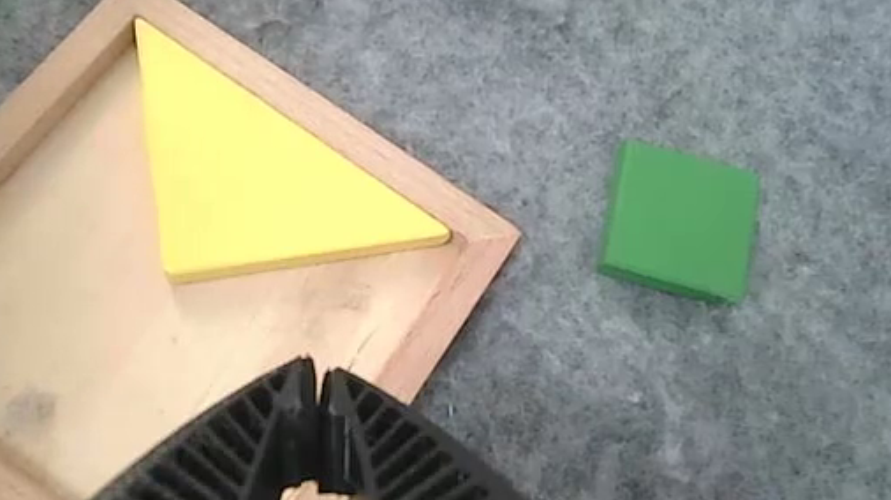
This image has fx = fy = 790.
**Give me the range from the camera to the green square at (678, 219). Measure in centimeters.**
20.1

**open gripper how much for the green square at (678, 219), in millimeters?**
38

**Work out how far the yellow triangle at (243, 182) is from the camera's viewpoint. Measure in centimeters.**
19.3

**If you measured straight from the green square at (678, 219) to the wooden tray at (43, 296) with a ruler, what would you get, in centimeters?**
15.7

